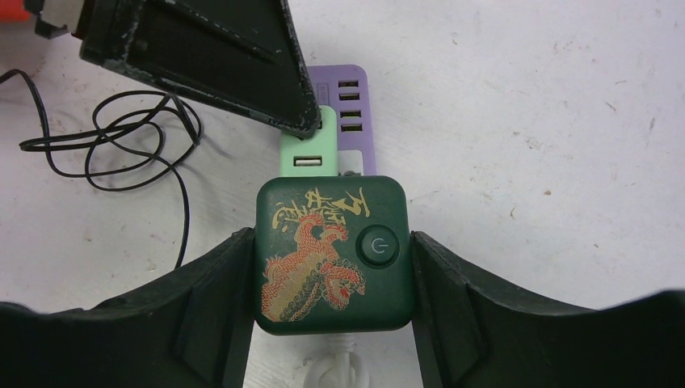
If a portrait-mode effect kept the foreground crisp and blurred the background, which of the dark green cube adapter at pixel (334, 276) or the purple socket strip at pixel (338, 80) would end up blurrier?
The purple socket strip
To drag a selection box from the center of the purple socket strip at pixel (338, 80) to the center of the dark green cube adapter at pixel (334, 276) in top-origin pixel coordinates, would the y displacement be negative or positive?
Positive
